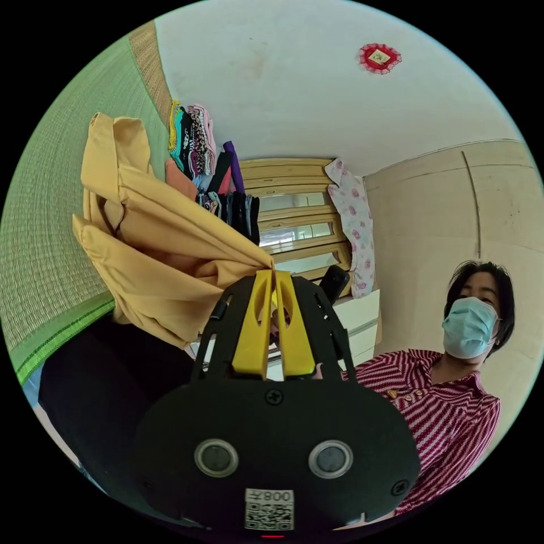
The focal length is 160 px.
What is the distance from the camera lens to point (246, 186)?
1.325 m

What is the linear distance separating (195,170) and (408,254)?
2.884 meters

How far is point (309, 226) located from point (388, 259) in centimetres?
184.3

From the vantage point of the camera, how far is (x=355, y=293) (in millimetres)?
1803

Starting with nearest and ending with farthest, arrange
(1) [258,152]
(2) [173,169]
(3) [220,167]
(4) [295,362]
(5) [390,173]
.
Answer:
(4) [295,362], (2) [173,169], (3) [220,167], (1) [258,152], (5) [390,173]

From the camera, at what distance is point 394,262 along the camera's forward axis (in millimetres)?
2306

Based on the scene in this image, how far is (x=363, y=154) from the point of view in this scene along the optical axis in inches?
57.25

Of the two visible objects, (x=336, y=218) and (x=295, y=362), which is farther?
(x=336, y=218)

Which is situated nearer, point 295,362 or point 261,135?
point 295,362

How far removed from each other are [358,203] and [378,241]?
1244 mm

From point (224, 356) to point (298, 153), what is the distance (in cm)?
189.0

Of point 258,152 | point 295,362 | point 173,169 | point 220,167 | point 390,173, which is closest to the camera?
point 295,362

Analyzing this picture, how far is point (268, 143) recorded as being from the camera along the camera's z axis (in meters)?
1.117

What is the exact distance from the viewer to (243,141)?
3.305ft

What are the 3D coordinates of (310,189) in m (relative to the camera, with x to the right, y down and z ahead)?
(0.359, -0.910, 1.494)

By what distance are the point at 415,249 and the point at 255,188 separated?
2.426 meters

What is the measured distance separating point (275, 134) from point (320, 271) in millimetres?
1359

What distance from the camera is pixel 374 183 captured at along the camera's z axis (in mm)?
2216

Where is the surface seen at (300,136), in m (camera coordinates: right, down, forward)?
(0.219, -1.233, 1.071)

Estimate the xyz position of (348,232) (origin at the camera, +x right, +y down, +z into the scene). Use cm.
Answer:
(79.2, -48.3, 158.8)

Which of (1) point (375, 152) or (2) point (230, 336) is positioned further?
(1) point (375, 152)

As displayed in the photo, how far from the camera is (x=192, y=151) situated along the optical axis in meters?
0.532

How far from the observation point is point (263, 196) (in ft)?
4.555
